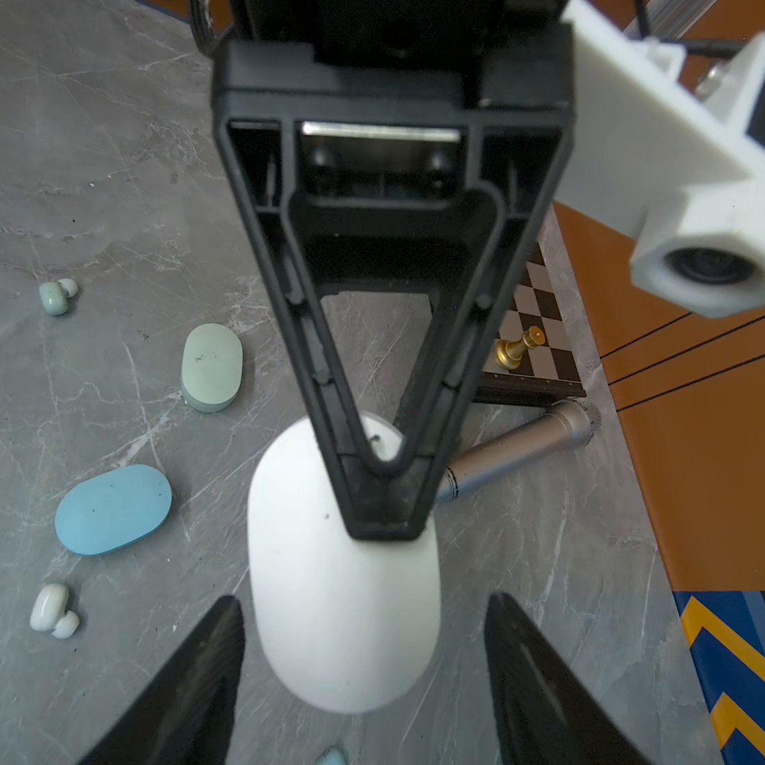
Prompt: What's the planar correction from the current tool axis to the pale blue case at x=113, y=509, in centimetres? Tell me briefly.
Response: It's 14.0 cm left and 8.8 cm down.

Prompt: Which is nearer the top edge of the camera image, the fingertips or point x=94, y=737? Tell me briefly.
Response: The fingertips are closer to the top edge than point x=94, y=737.

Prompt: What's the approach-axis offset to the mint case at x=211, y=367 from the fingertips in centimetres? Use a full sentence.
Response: Measured along the approach axis, the fingertips are short of the mint case at x=211, y=367 by 20.8 cm.

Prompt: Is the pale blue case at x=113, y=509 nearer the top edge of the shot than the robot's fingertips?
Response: Yes.

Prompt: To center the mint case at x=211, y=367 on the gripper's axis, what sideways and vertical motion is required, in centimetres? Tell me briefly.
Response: Move 10.4 cm left and 4.6 cm down.

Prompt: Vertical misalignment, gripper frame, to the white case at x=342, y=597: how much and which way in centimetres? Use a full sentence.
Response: Measured in the wrist cam image, the white case at x=342, y=597's vertical distance from the end effector's aim line is 1.1 cm up.

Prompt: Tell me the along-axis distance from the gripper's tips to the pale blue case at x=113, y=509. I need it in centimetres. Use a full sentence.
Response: To be level with the pale blue case at x=113, y=509, the gripper must still advance 12.4 cm.

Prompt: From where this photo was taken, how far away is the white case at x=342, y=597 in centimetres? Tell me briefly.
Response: The white case at x=342, y=597 sits 8.6 cm from the camera.

